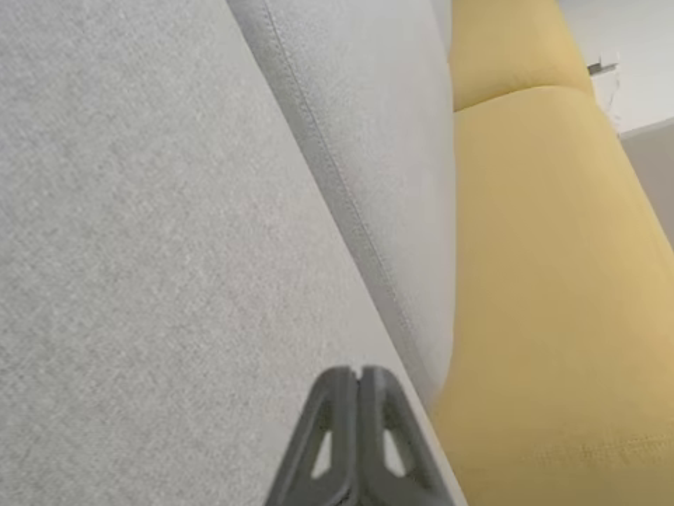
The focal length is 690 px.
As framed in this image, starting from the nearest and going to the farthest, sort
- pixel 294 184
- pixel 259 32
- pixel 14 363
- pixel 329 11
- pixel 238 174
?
pixel 14 363 → pixel 238 174 → pixel 294 184 → pixel 259 32 → pixel 329 11

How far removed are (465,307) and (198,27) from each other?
77.3cm

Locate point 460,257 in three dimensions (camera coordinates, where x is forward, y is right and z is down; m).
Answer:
(1.166, 0.210, 0.008)

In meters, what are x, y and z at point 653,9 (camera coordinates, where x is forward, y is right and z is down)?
(2.666, 1.206, -0.924)

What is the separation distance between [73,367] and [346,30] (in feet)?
1.933

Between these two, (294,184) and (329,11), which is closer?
(294,184)

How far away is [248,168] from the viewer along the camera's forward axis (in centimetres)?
34.7

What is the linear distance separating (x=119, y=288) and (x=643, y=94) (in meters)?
2.181

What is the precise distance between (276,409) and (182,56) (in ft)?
0.537

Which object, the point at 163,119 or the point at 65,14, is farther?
the point at 163,119

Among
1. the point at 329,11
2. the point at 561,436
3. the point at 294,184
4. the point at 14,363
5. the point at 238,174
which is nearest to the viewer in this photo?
the point at 14,363

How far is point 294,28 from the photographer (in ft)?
2.060

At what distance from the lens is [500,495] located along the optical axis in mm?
815

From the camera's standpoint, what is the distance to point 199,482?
0.232 m

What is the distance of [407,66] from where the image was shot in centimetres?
94.7

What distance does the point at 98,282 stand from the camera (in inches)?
8.50

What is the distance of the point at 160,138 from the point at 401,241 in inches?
19.22

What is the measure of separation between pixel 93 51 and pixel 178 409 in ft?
0.431

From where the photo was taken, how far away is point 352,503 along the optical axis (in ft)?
0.244

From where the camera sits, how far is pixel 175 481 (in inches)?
8.72

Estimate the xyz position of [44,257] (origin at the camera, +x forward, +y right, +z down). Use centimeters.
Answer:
(19.9, -8.4, 0.1)

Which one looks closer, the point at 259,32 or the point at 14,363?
the point at 14,363

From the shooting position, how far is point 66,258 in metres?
0.207
